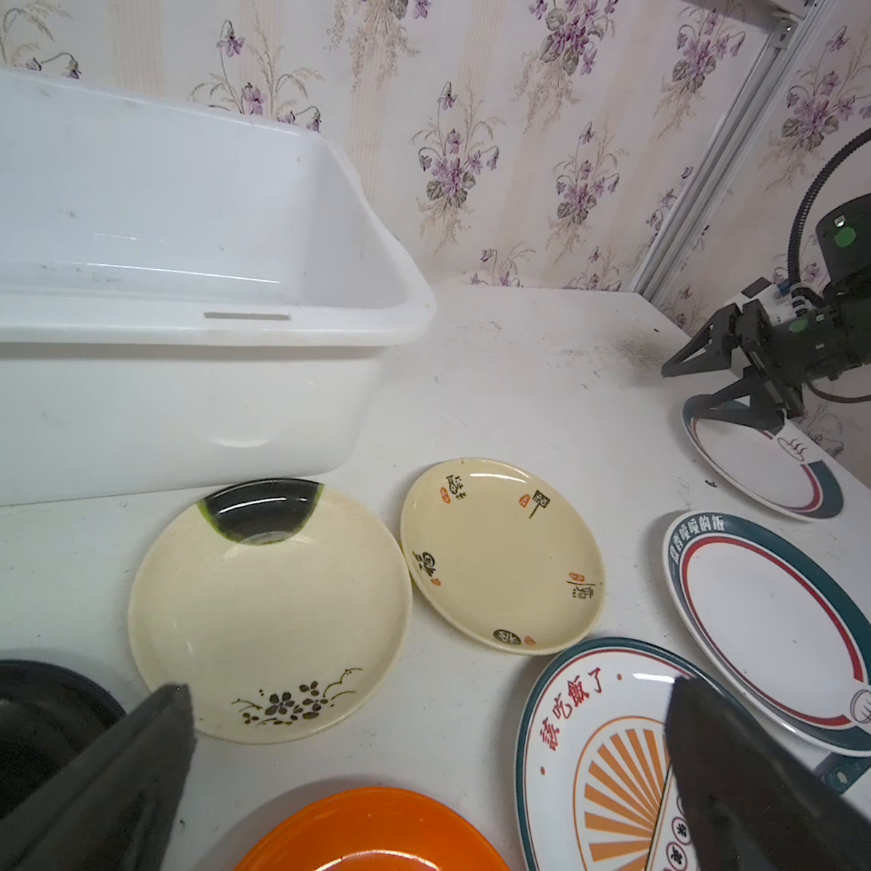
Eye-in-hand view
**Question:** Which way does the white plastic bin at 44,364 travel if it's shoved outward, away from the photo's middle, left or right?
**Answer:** left

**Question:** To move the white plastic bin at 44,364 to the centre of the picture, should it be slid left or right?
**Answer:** right

